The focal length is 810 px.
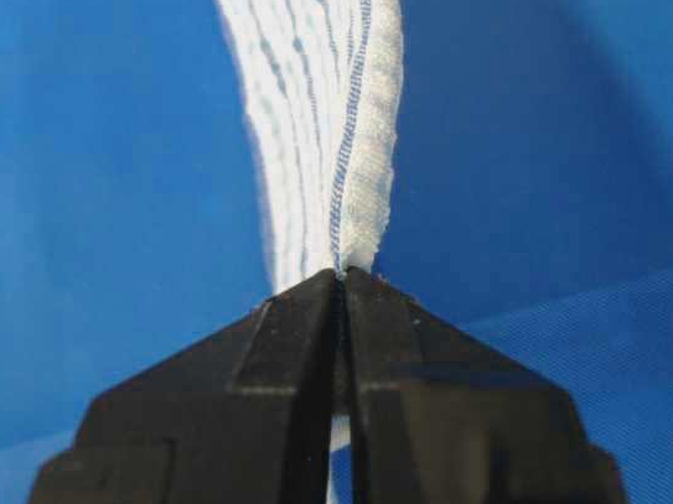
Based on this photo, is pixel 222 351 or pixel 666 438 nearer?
pixel 222 351

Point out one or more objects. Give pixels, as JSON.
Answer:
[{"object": "hem", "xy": [327, 118]}]

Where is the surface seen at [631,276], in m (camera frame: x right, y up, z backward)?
(0.110, -0.009, -0.298)

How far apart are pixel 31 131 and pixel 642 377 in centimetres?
30.0

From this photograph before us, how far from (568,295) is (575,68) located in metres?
0.109

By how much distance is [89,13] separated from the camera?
43.2cm

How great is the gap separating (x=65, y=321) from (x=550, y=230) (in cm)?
20.3

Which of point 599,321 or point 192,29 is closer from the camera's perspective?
point 599,321

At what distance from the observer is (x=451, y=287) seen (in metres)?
0.311

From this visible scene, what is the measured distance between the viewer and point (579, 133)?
0.333 metres

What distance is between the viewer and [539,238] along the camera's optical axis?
314mm

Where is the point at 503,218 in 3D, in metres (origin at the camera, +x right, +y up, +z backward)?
(0.067, 0.013, -0.321)

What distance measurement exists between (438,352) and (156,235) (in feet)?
0.879

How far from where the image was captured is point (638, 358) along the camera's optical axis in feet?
0.927

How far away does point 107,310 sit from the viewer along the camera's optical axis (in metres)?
0.338

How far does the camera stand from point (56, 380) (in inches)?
12.82

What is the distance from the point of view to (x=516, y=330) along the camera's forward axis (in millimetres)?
298
